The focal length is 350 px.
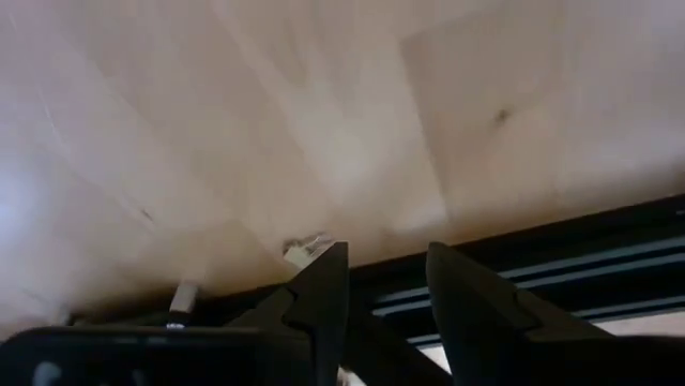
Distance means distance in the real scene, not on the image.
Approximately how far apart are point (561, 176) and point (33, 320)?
13.14 inches

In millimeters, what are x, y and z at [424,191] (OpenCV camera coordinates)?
(35, -3, 157)

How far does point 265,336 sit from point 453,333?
55mm

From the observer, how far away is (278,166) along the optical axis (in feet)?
0.48

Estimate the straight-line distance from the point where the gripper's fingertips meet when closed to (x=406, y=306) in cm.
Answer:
8.9

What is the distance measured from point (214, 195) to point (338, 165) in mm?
59

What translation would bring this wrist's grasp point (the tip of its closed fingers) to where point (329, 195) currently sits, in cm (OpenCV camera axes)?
(-1.8, -2.0, 4.8)

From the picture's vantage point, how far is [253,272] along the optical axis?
199 mm

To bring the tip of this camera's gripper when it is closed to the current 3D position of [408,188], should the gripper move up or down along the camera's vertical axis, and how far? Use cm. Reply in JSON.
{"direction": "up", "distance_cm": 2.3}

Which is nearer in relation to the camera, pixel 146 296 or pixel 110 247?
pixel 110 247

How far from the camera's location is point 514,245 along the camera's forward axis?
0.570 ft

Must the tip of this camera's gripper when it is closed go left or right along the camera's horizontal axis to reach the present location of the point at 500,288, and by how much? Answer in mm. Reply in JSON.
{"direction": "right", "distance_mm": 22}

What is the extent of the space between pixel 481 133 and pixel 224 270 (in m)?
0.15

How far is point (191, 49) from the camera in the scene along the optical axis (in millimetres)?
112

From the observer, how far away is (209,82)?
12.0 centimetres

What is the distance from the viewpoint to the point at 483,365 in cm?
6.9

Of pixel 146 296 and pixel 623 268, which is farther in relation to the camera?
pixel 146 296

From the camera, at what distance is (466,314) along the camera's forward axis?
0.250ft

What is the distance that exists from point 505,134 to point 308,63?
8.0 cm

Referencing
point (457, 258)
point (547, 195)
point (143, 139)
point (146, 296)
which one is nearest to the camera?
point (457, 258)

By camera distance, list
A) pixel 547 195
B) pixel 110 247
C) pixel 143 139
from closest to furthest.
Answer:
pixel 143 139
pixel 547 195
pixel 110 247

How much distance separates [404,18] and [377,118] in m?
0.04

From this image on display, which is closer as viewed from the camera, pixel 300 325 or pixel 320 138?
pixel 300 325

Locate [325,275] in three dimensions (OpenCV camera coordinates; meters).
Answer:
(-0.005, 0.019, 0.086)

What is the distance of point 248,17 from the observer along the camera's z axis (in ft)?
0.34

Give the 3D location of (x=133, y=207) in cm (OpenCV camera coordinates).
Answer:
(-10.0, 0.5, 16.2)

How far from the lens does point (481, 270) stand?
0.08m
